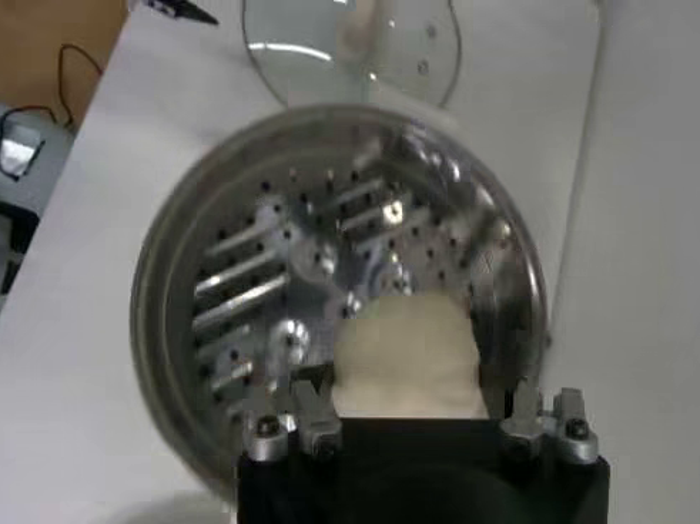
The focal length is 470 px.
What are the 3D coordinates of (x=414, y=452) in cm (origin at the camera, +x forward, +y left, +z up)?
(14.7, -2.0, -6.0)

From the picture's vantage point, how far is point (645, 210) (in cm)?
49.2

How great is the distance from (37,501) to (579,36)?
86.7 cm

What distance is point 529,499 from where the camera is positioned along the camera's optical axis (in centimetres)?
12.6

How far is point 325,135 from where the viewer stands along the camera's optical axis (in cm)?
38.3

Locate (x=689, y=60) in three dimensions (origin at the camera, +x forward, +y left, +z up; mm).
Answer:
(492, -373, 222)

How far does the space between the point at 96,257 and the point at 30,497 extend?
23.6cm

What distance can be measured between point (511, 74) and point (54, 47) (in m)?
1.227

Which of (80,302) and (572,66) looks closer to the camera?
(80,302)

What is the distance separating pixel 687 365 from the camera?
0.387 m

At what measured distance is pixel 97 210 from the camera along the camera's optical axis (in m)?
0.520

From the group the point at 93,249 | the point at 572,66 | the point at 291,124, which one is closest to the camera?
the point at 291,124

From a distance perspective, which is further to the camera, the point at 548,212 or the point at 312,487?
the point at 548,212

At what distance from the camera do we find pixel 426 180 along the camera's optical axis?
0.401 m

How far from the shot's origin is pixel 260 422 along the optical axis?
0.153m

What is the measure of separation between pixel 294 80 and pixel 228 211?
26.4 centimetres

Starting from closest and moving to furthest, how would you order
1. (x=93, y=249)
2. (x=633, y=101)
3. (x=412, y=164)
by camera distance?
(x=412, y=164) → (x=93, y=249) → (x=633, y=101)

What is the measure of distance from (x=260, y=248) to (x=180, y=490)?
0.277 meters

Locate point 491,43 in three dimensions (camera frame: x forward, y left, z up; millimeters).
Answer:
(640, -195, 302)

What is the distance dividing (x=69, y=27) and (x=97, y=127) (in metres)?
1.016

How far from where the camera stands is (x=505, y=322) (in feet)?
1.215

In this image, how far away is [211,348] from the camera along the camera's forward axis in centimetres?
36.6

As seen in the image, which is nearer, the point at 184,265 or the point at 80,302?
the point at 184,265
